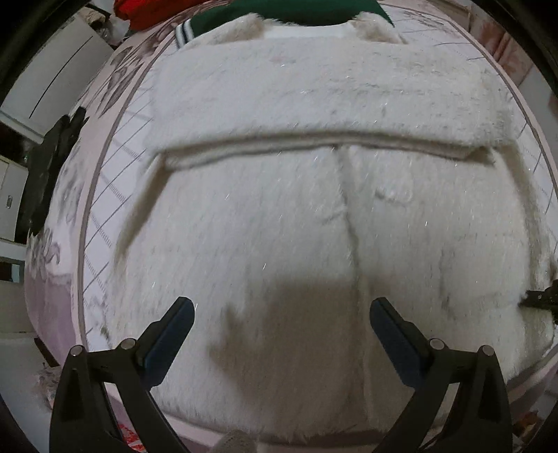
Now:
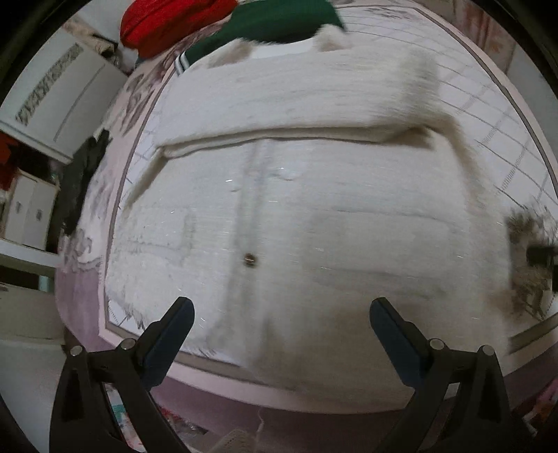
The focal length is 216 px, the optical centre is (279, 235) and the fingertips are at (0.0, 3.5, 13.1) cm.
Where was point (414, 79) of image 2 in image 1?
[498, 99]
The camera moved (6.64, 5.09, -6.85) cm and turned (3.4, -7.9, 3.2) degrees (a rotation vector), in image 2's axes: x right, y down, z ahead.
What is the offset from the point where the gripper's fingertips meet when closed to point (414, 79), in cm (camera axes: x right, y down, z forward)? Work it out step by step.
Same point in image 1: (498, 99)
Lens distortion: too large to triangulate
Depth: about 16.2 cm
Right of the camera: about 15.6 cm
Down from the camera: about -18.0 cm
Offset = (right, down, depth) - fingertips = (15.6, -18.0, 16.2) - (0.0, 3.5, 13.1) = (15.6, -21.5, 3.1) cm
Would the fingertips close on that exact spot? no
